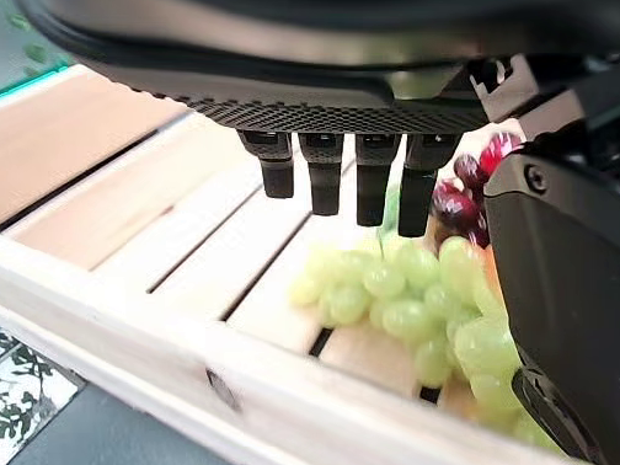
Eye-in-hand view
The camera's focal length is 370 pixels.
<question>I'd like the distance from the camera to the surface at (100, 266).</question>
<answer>Close to 31.8 cm.</answer>
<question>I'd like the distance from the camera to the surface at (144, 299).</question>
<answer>Close to 12.0 cm.</answer>
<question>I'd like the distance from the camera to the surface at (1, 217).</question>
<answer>Close to 27.7 cm.</answer>
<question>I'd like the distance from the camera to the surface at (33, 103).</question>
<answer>Close to 28.4 cm.</answer>
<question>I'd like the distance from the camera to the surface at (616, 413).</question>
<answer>Close to 6.7 cm.</answer>
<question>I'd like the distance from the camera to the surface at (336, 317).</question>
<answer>Close to 22.1 cm.</answer>
